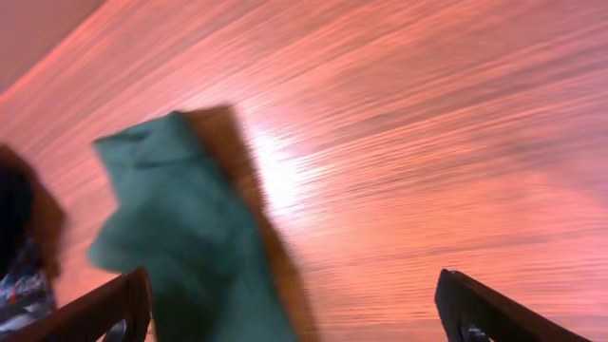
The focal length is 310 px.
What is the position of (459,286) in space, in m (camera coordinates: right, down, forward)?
(0.043, 0.032, 0.084)

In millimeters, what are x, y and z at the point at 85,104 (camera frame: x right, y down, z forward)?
(-261, -80, 370)

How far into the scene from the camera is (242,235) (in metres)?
0.295

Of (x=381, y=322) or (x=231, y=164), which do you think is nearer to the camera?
(x=381, y=322)

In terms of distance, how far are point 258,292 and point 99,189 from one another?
0.247 metres

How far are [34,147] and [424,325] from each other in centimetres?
53.0

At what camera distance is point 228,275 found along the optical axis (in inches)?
11.96

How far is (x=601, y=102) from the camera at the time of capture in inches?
7.13

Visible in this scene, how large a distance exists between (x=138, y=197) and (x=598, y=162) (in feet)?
1.187

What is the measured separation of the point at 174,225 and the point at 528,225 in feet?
0.962

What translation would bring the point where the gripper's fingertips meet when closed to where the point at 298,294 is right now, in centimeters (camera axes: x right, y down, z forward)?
(-0.2, 8.0, 19.1)

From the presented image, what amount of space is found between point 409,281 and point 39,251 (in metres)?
0.532

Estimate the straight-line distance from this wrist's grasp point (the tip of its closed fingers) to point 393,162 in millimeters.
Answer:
162

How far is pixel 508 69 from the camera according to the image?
0.197m

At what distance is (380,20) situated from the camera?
8.79 inches

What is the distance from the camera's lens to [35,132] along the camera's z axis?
0.422m

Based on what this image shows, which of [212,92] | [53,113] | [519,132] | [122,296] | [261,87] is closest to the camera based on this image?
[122,296]

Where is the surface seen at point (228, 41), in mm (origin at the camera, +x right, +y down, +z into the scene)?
(-65, -116, 277)

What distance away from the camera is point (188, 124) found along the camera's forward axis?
0.296 metres

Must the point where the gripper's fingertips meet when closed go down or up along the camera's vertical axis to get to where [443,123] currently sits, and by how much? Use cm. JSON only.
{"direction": "up", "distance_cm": 6.8}

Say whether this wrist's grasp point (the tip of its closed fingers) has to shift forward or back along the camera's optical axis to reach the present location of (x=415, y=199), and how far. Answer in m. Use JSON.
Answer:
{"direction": "forward", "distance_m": 0.137}

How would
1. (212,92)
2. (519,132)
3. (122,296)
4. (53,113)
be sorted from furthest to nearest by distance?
(53,113) > (212,92) > (519,132) > (122,296)

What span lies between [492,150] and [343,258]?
0.461 feet

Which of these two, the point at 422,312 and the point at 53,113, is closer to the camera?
the point at 422,312

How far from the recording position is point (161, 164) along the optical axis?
296 millimetres

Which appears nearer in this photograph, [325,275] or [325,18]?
[325,18]

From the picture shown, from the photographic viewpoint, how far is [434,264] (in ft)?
0.765
